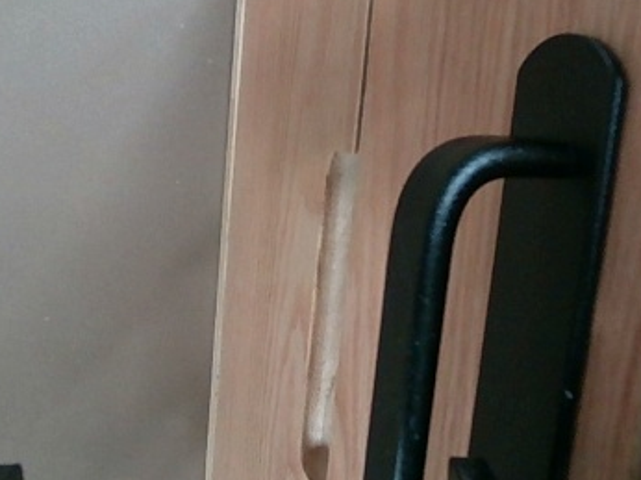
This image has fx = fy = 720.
Question: The top drawer at <578, 21> — left of the gripper or not?
A. No
B. Yes
Answer: A

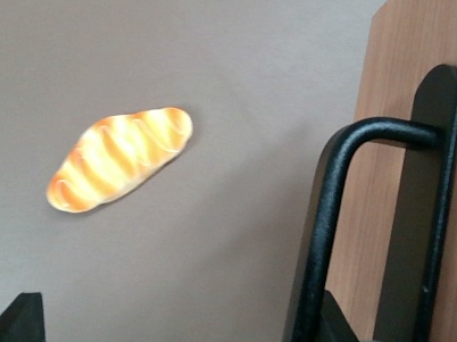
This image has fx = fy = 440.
Question: The handle bar at <324, 219> — left of the gripper or not?
A. No
B. Yes
Answer: A

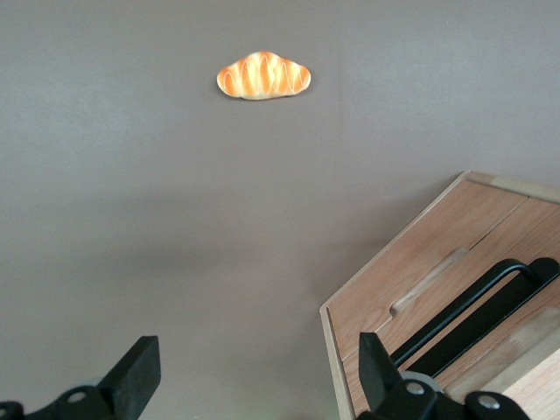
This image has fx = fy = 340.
Question: The top drawer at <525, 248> — left of the gripper or not?
A. Yes
B. No
Answer: B

